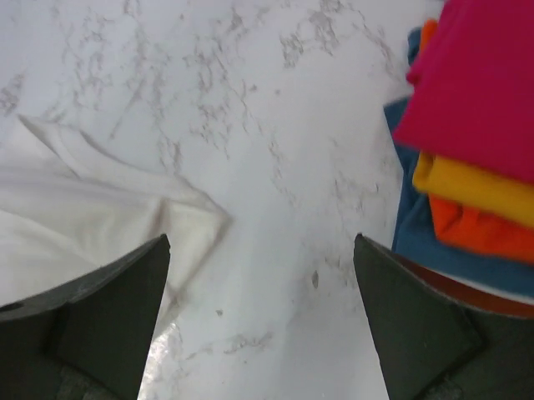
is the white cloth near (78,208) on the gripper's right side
no
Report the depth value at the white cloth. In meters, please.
Roughly 0.268 m.
